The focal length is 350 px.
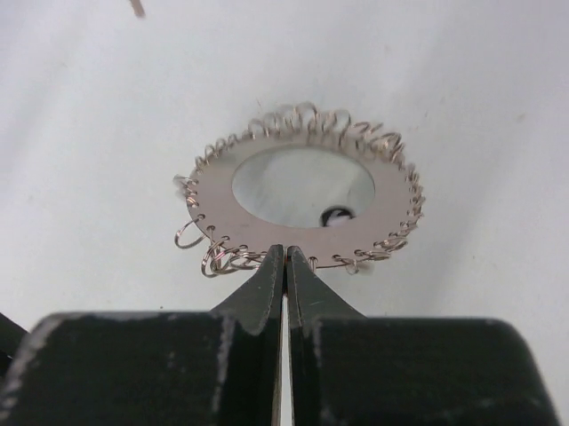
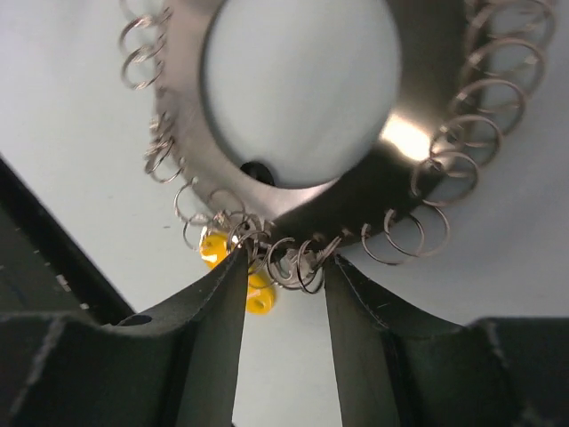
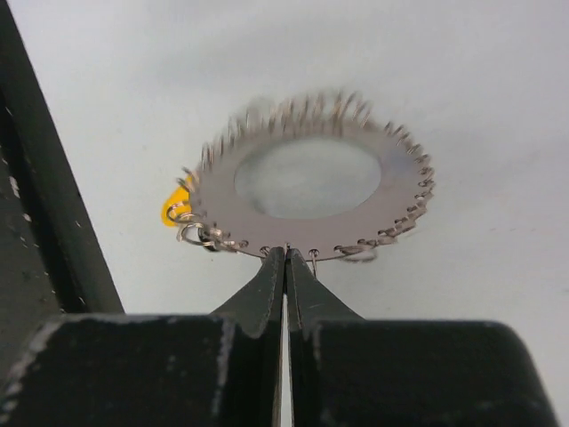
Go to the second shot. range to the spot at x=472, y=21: 10.9 centimeters
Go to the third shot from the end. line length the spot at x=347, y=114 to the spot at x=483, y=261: 14.5 centimeters
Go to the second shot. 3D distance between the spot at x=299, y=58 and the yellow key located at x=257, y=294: 10.7 centimeters
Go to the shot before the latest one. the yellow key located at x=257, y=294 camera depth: 16.9 centimeters
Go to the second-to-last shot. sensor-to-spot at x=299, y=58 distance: 13.7 centimeters
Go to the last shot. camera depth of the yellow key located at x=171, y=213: 26.0 centimeters
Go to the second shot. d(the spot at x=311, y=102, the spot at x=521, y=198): 8.4 centimeters
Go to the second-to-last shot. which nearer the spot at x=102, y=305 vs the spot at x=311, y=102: The spot at x=311, y=102
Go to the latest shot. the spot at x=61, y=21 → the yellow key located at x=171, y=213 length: 16.8 centimeters
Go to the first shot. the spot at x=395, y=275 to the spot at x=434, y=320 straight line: 22.4 centimeters
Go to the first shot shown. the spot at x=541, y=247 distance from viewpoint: 23.4 centimeters
